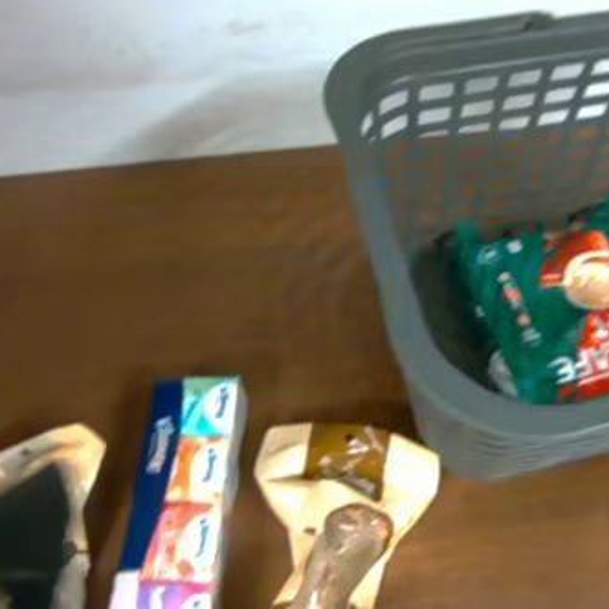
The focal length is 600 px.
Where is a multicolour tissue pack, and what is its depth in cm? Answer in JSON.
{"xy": [184, 481], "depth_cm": 46.4}
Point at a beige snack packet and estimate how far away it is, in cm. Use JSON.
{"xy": [336, 468], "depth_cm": 48.1}
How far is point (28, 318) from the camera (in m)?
0.611
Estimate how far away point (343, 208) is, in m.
0.694
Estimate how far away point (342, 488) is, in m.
0.471
